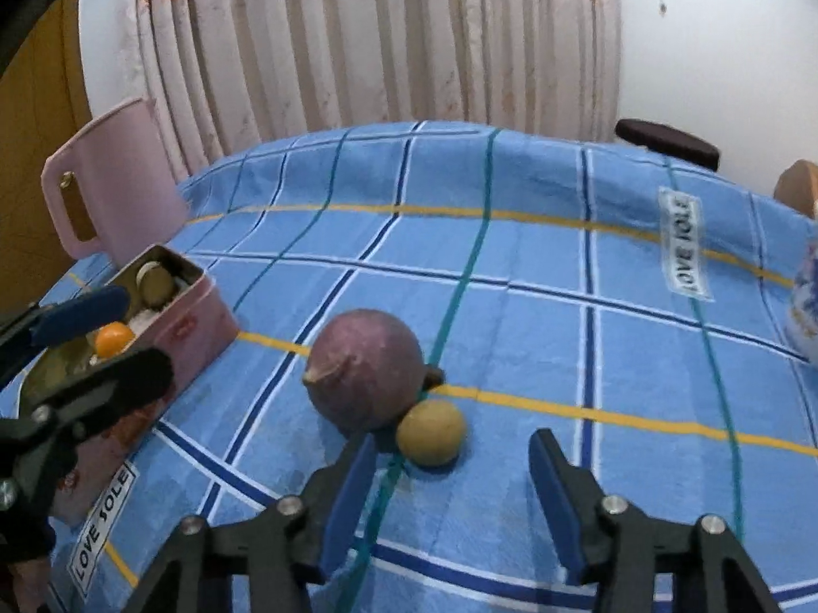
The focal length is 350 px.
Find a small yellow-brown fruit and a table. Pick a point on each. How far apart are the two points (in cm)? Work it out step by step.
Small yellow-brown fruit: pixel (430, 433), depth ≈ 12.6 cm
Table: pixel (575, 312), depth ≈ 18.7 cm
Gap in the image plane ≈ 9.3 cm
Depth gap = 18.7 - 12.6 = 6.1 cm
Straight-line distance = √(gap in the image plane² + depth gap²) = √(9.3² + 6.1²) = 11.1 cm
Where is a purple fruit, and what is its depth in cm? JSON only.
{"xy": [363, 367], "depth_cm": 12.0}
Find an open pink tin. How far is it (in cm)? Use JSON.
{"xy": [190, 324], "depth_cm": 16.4}
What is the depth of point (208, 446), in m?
0.14
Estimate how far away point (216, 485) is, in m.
0.13
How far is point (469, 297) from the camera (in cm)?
20.1
